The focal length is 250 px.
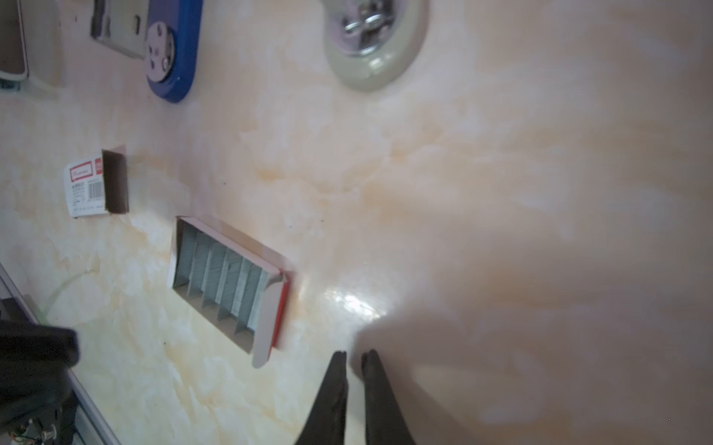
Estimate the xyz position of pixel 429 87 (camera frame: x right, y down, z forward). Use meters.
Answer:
(0.025, -0.043, 0.084)

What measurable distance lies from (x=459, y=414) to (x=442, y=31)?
4.70 inches

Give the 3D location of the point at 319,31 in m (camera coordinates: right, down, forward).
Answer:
(-0.014, -0.073, 0.102)

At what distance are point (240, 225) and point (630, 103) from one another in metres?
0.146

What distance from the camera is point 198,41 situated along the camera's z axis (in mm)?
135

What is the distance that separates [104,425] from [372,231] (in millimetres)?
294

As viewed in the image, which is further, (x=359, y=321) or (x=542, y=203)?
(x=359, y=321)

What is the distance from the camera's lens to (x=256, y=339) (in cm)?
11.3

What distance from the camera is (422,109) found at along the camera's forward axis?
0.085 meters

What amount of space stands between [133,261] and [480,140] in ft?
0.738

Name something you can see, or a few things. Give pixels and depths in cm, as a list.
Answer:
- blue-tipped bar [173, 58]: 13.1 cm
- grey-rimmed bar [370, 50]: 8.3 cm
- empty sleeve [86, 188]: 18.0 cm

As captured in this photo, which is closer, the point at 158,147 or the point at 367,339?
the point at 367,339

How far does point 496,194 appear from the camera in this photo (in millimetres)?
77

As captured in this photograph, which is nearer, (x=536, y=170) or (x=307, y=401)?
(x=536, y=170)

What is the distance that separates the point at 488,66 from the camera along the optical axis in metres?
0.076

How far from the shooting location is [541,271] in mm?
72

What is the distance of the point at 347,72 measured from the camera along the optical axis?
89 millimetres

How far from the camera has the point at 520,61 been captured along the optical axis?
7.3 cm
